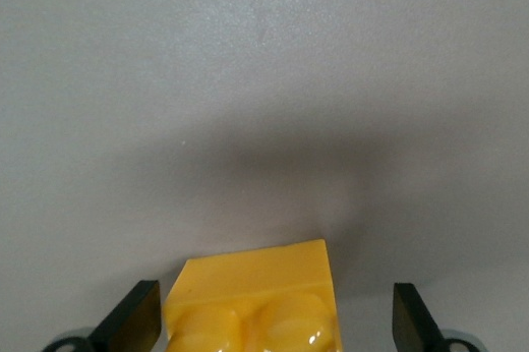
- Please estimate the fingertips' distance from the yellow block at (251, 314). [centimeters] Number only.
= 2.7
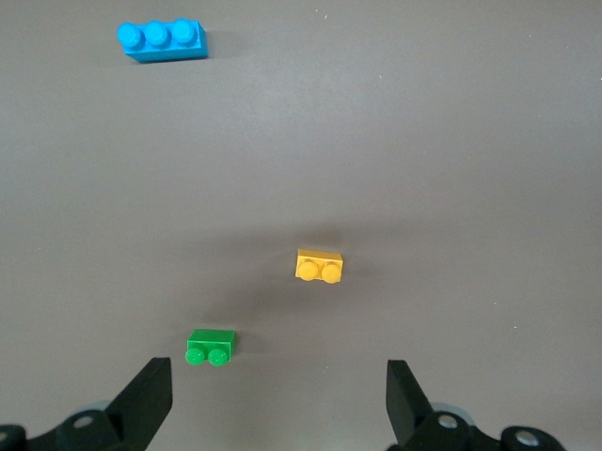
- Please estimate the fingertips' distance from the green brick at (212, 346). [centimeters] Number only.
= 38.8
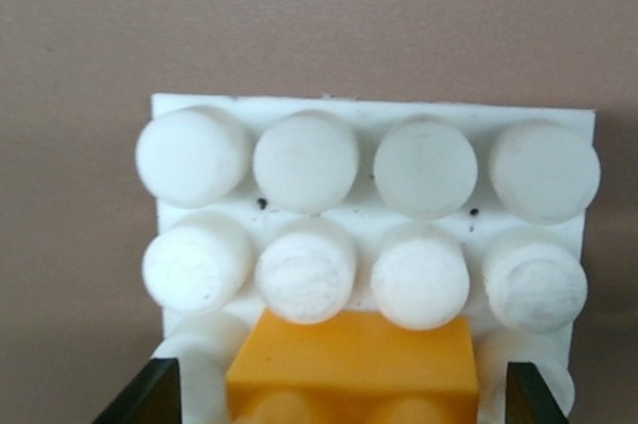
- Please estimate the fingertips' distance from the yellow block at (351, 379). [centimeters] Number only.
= 2.8
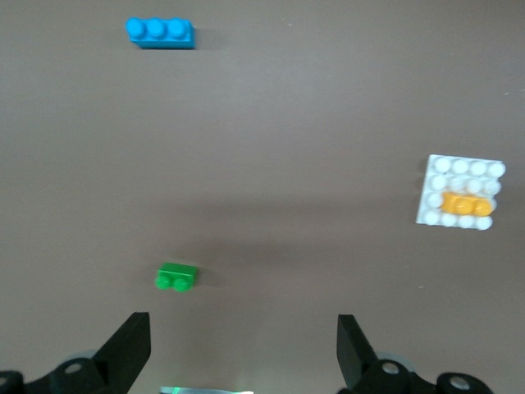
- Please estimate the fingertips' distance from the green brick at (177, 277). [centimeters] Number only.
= 44.1
